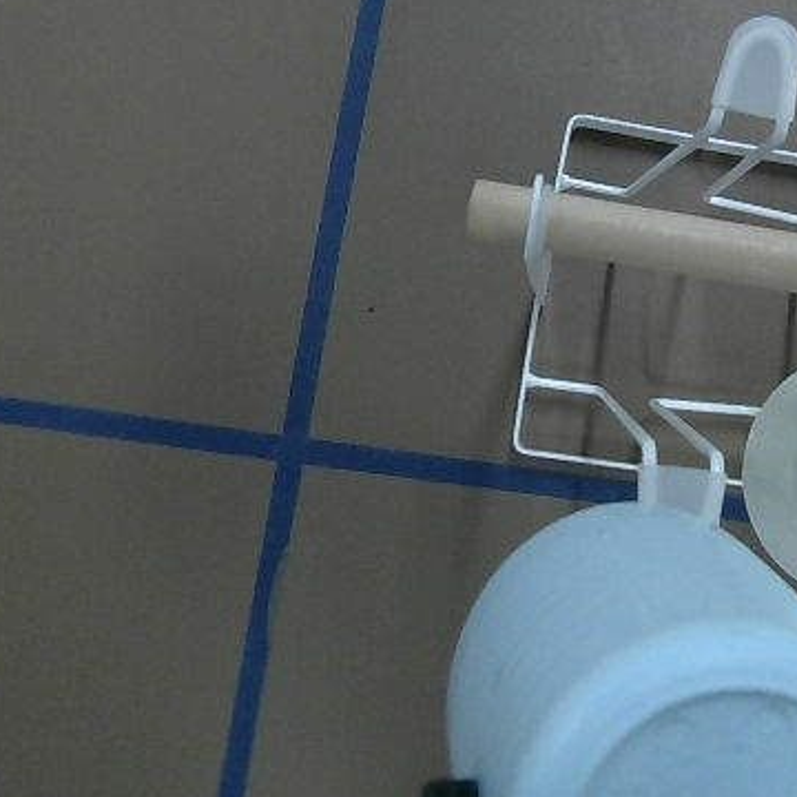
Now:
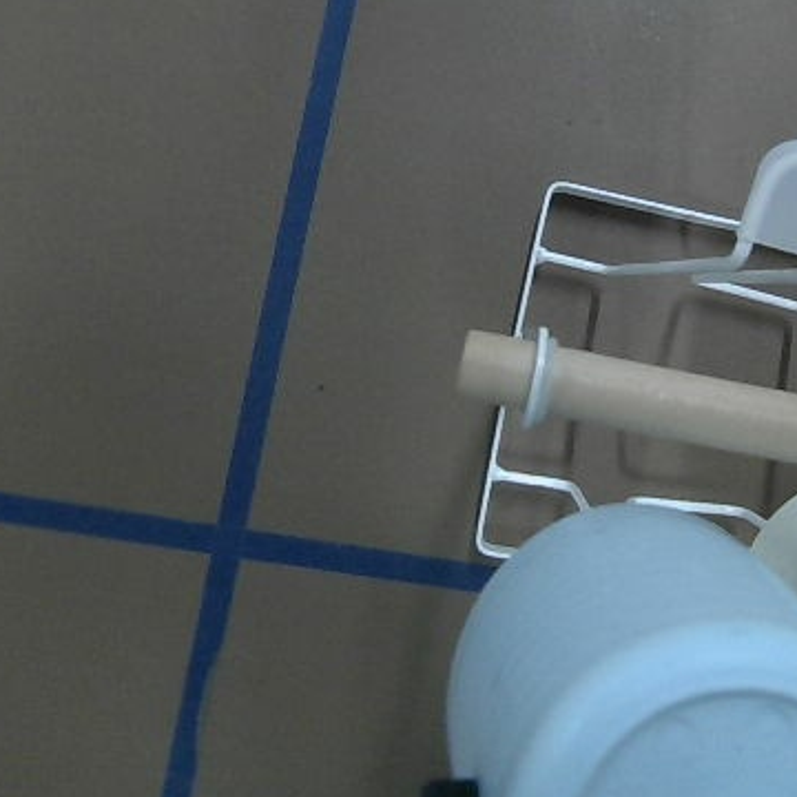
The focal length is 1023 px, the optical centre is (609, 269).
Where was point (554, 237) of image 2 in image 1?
[576, 166]
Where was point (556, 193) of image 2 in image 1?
[577, 127]
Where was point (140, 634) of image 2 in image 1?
[216, 533]
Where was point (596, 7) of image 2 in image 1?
out of view
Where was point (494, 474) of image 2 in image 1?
[528, 381]
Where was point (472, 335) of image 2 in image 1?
[478, 183]
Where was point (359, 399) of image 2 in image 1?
[405, 319]
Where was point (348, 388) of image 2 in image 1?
[395, 309]
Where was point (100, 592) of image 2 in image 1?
[180, 495]
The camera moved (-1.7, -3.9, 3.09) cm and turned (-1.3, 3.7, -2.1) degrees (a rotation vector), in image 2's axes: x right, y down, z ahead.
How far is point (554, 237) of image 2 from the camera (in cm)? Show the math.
In image 1: (576, 166)
Lens distortion: small
Without the rotation = (576, 166) rotated by (1.3, -3.7, 2.1) degrees = (514, 140)
Parallax in y = 140 − 237 = -97 px
Pixels from centre = 140 − 269 = -129 px
Depth = (focal length × move down − pixels from centre × move ahead) ÷ parallax = (1023 × (-3.9) − (-129) × 3.09) ÷ (-97) = (-3989.7 − (-398.61)) ÷ (-97) = -3591.09 ÷ (-97) = 37.0 cm
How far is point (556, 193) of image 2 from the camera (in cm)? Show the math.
In image 1: (577, 127)
Lens distortion: small
Without the rotation = (577, 127) rotated by (1.3, -3.7, 2.1) degrees = (516, 100)
Parallax in y = 100 − 193 = -93 px
Pixels from centre = 100 − 269 = -169 px
Depth = (focal length × move down − pixels from centre × move ahead) ÷ parallax = (1023 × (-3.9) − (-169) × 3.09) ÷ (-93) = (-3989.7 − (-522.21)) ÷ (-93) = -3467.49 ÷ (-93) = 37.3 cm
